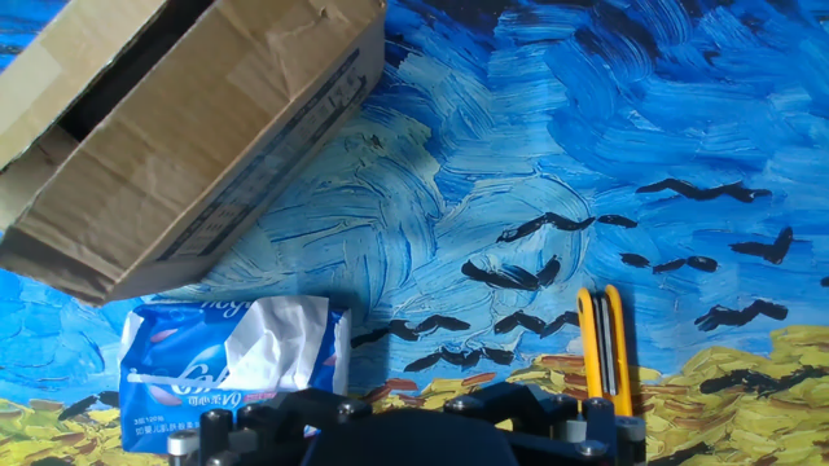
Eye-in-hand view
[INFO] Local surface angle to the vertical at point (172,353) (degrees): 70 deg
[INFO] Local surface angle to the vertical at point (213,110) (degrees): 52 deg
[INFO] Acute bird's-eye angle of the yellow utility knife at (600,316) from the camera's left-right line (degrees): 84 deg
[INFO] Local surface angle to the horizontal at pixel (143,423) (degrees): 18 deg
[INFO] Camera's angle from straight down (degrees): 1 deg
